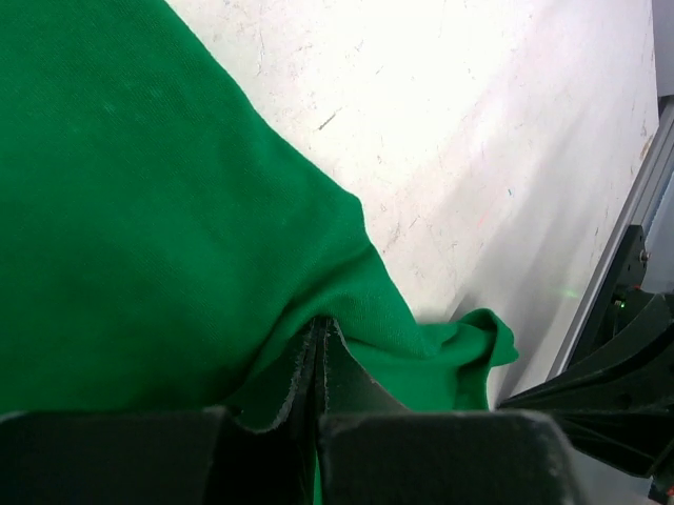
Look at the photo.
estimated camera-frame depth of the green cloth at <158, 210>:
106mm
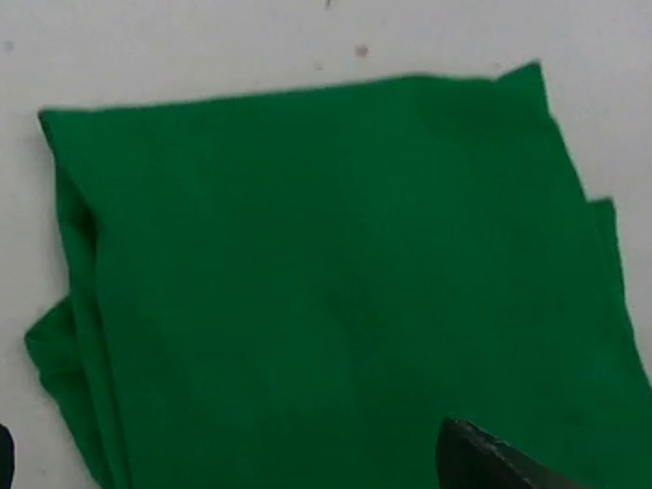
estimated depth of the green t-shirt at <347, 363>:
281mm
